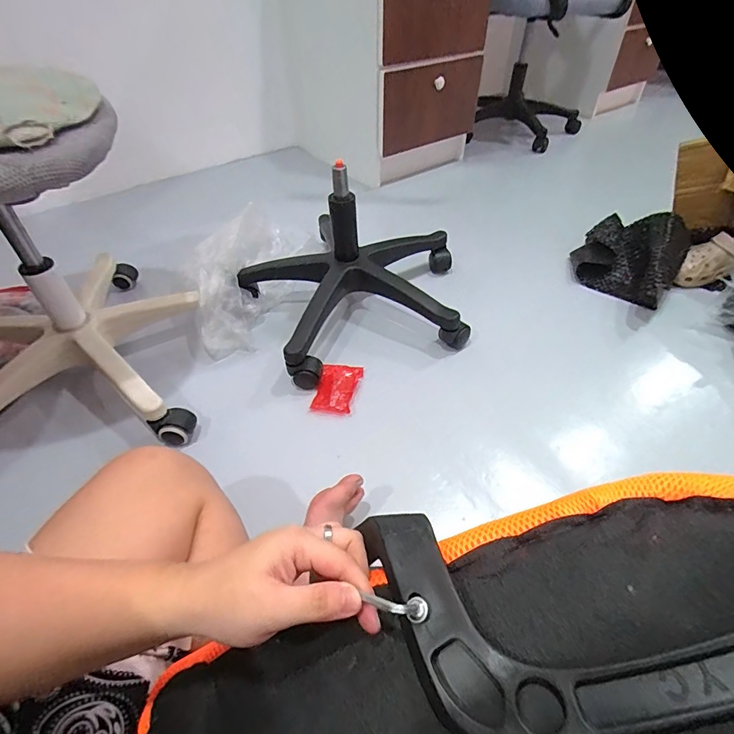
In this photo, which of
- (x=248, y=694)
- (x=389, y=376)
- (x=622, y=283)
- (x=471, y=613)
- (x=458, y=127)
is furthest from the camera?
(x=458, y=127)

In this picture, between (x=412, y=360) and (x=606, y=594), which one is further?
(x=412, y=360)

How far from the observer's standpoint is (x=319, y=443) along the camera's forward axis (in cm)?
68.4

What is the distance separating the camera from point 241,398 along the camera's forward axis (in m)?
0.755

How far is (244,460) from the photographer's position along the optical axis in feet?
2.201

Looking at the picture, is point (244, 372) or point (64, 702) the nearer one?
point (64, 702)

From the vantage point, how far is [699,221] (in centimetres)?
99.5

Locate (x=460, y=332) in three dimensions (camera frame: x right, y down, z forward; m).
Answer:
(0.175, -0.066, 0.800)

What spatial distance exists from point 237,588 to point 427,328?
0.671 m

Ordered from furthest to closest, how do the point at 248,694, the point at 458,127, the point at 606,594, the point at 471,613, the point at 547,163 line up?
the point at 547,163
the point at 458,127
the point at 248,694
the point at 471,613
the point at 606,594

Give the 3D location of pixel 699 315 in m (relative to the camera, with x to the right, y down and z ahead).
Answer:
(0.693, -0.107, 0.888)

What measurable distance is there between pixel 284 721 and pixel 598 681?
185mm

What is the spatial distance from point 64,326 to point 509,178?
1.282 metres

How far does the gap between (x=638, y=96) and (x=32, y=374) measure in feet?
8.373

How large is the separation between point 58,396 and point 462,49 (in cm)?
133.0

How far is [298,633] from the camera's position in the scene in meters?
0.284

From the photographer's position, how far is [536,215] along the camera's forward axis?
1.188m

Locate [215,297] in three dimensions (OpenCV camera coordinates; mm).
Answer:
(-292, -133, 818)

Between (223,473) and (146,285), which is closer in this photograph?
(223,473)

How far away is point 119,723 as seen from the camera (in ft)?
1.048

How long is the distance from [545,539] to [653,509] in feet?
0.196

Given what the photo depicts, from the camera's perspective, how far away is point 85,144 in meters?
0.480

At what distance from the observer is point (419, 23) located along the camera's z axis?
107.8 cm
